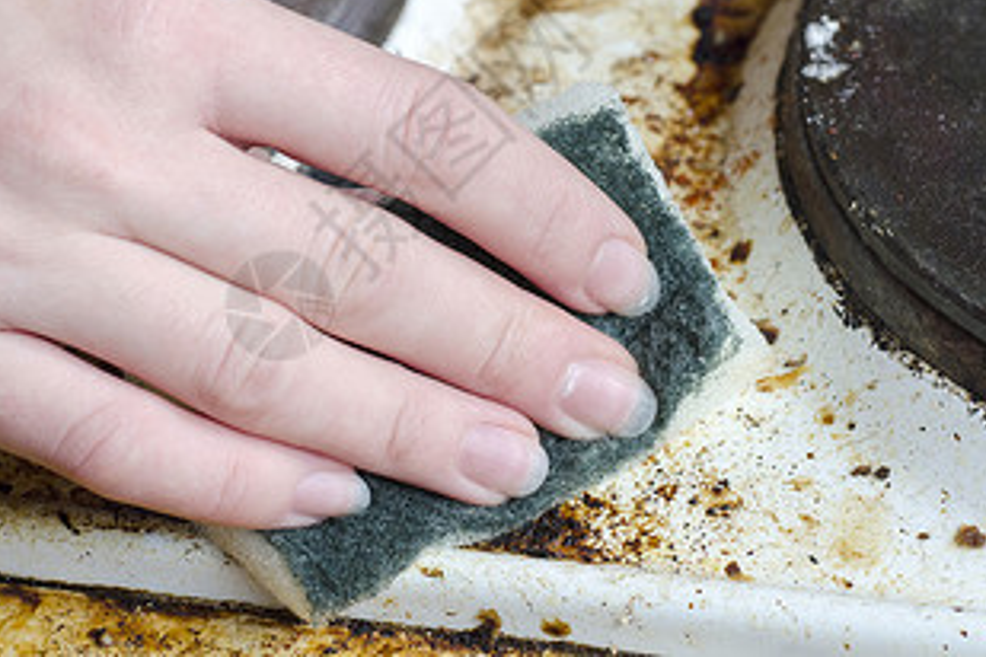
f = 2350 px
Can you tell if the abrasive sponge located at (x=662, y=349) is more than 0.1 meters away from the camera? Yes.
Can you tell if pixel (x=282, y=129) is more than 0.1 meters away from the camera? Yes.
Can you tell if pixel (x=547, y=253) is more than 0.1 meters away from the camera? Yes.
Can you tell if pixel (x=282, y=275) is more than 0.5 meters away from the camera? No.
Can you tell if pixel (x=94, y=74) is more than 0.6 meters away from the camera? No.
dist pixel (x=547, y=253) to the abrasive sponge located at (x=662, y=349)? My estimate is 2.2 centimeters.
